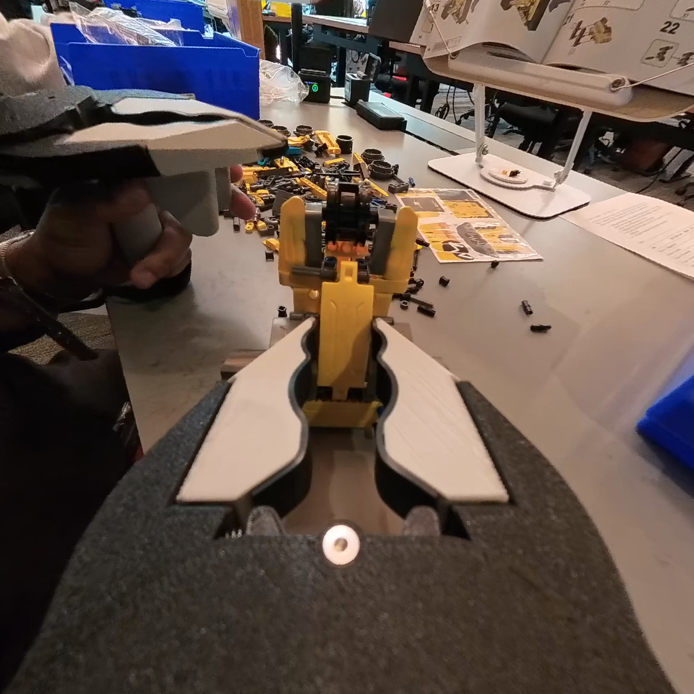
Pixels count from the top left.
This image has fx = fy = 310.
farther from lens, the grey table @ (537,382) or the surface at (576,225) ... the surface at (576,225)
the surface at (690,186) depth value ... 268.6cm
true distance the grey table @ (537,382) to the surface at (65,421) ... 36.0cm
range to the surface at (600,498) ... 17.4cm
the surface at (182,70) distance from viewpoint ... 50.0cm
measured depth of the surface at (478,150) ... 52.7cm
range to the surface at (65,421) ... 23.6cm
